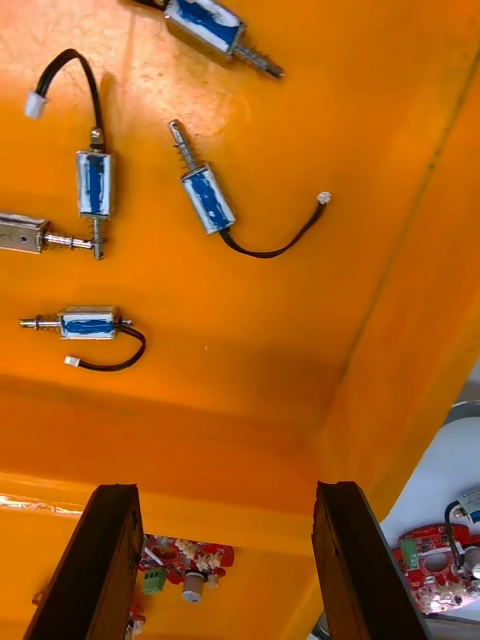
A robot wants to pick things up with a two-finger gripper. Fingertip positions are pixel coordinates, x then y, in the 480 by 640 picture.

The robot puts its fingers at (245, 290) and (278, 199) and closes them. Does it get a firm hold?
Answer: Yes

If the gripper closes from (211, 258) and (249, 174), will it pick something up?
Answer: Yes

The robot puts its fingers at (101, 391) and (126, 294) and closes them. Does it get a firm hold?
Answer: No

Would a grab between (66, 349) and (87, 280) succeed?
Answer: Yes

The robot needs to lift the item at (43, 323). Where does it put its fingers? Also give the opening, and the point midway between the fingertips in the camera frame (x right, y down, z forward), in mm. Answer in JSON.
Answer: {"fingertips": [[84, 349], [89, 283]], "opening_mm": 42, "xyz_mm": [-80, 4, 220]}

